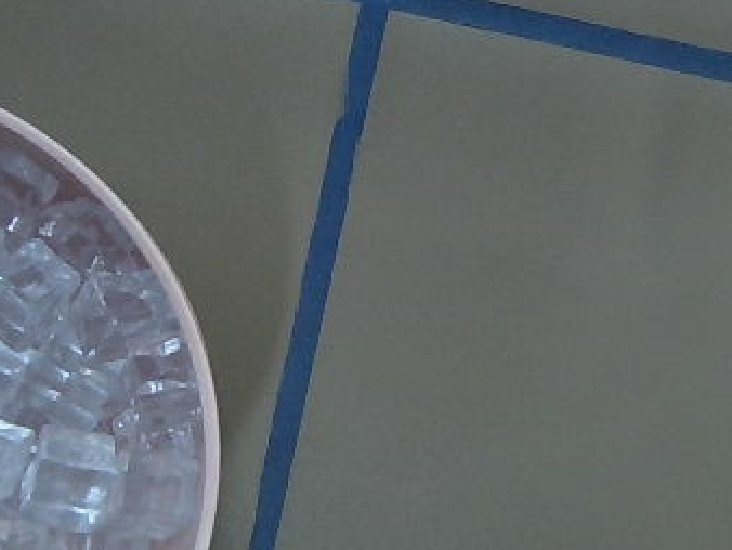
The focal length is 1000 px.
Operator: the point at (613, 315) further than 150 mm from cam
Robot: yes
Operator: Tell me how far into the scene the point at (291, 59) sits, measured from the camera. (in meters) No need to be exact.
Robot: approx. 0.35 m
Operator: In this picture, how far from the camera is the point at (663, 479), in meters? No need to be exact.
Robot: approx. 0.36 m
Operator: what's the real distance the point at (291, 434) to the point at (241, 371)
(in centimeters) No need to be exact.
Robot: approx. 3 cm
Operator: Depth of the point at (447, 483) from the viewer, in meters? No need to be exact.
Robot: approx. 0.36 m
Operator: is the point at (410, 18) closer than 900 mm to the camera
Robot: yes
